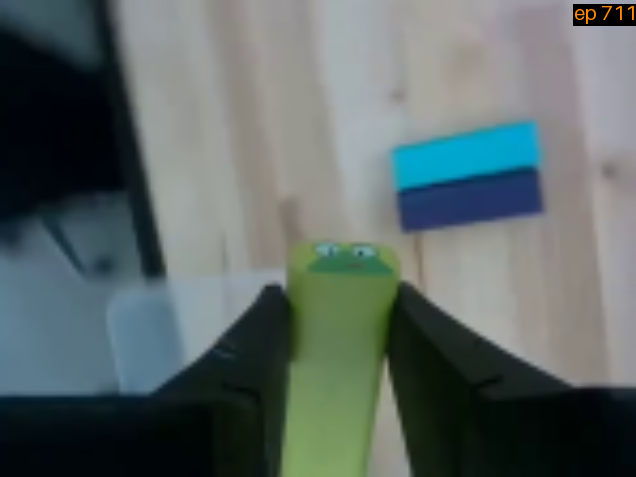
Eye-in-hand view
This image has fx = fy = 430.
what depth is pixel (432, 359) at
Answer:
It's 75 mm away.
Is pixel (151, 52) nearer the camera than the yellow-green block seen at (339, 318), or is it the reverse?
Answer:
The yellow-green block seen at (339, 318) is the nearer one.
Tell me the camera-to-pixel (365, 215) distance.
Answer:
Close to 267 mm.
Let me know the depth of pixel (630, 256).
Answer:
About 234 mm.
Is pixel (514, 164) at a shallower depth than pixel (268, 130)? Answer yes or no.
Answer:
yes
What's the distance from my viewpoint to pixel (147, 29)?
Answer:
287 mm, roughly.
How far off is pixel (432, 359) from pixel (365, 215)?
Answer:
I get 196 mm.
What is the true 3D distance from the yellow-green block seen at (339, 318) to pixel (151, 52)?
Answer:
Estimated: 270 mm.
